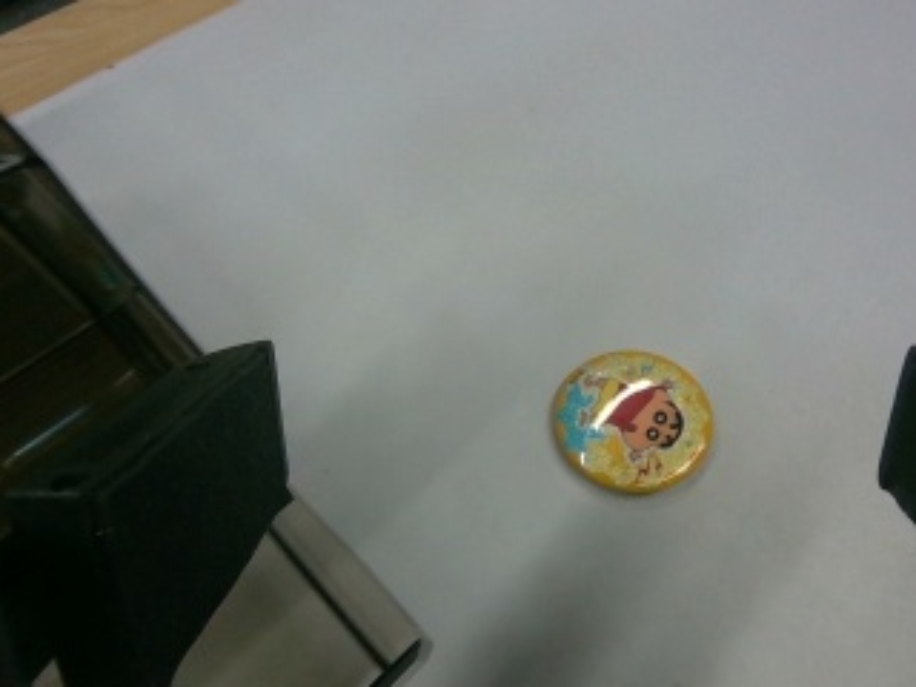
<question>How wide does the round yellow cartoon badge seen at [631, 405] measure? Measure in centimetres. Round it.</question>
<answer>4 cm</answer>
<question>Checking: how far is the round yellow cartoon badge seen at [631, 405] from my camera right now? Measure in centimetres. Round it.</question>
<answer>17 cm</answer>
